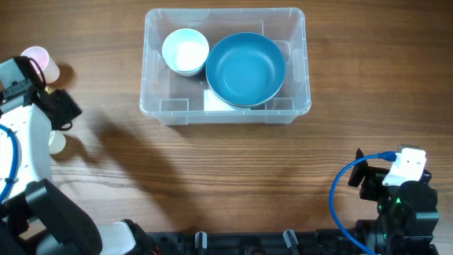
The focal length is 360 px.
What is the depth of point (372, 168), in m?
0.676
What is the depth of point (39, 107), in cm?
56.9
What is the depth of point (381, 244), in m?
0.685
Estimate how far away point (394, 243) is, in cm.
57.2
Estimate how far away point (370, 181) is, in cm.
66.7
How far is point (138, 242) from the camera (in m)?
0.699
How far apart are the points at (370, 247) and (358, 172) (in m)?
0.144
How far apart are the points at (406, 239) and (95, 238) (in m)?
0.458
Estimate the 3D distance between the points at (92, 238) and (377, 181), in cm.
49.1
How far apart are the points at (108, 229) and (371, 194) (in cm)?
48.5
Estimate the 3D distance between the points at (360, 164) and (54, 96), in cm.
63.0
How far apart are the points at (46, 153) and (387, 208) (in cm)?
56.1
